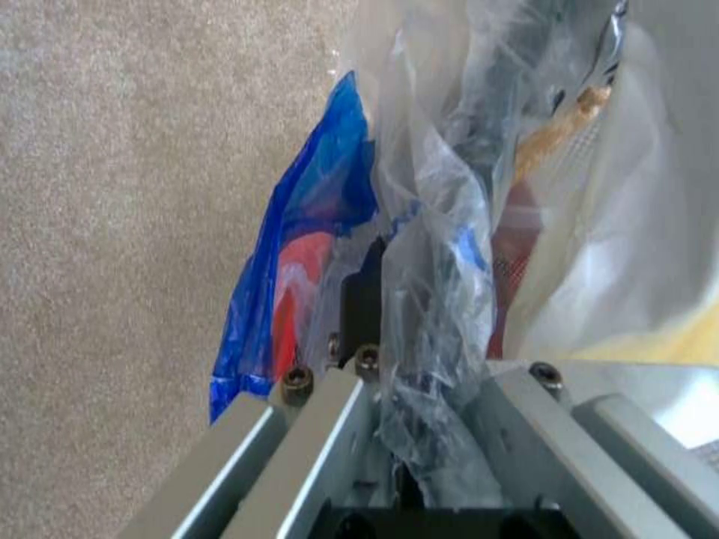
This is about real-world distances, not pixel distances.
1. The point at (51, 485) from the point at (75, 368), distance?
74mm
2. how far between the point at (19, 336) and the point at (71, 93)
177mm
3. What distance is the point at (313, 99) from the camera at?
481mm
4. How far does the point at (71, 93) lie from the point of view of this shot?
355mm
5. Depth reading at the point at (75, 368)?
331mm
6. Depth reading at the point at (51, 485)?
312mm
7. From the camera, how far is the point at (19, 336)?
315mm
